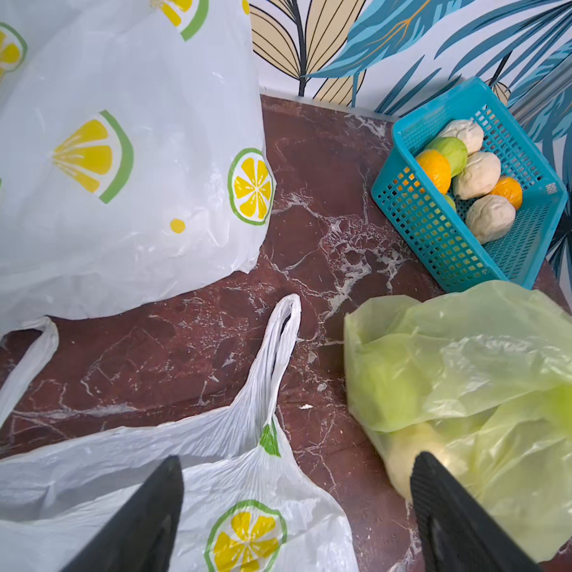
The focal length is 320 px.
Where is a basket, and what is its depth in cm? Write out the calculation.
Position in the image: (463, 263)
Opposite edges: (409, 114), (536, 277)
Size in pixels = √((536 − 409)² + (277 − 114)²) = 207 px
Actual size ≈ 26.2 cm
Distance = focal length × actual size / size in pixels = 320 × 26.2 / 207 = 40.5 cm
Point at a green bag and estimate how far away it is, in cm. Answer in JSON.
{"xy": [482, 382], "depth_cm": 26.1}
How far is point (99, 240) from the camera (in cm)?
22.0
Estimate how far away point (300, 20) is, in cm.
43.2
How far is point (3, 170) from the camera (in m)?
0.199
